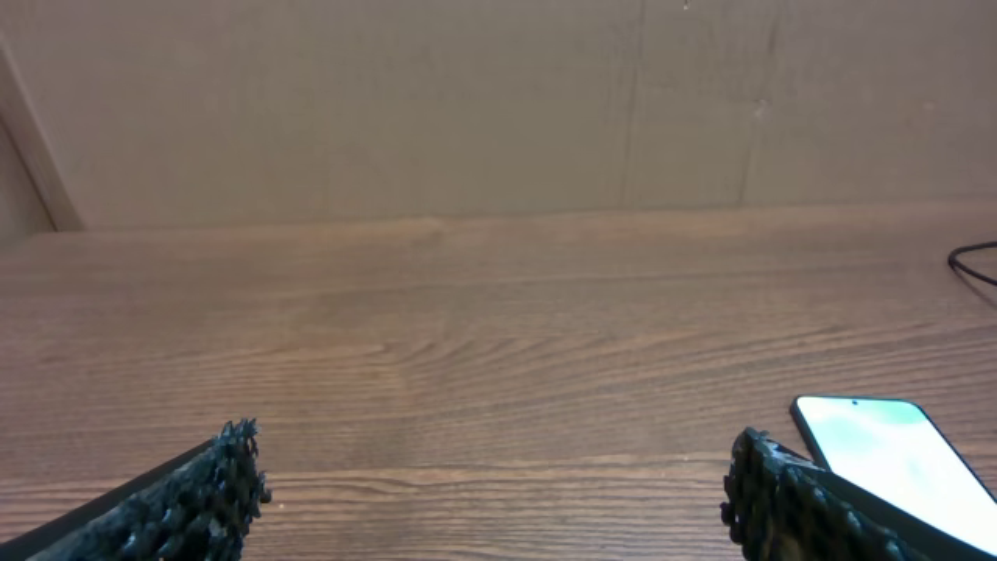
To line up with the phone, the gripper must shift right.
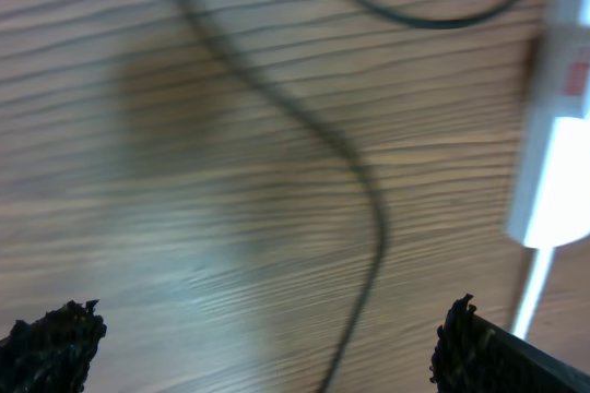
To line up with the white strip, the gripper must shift right.
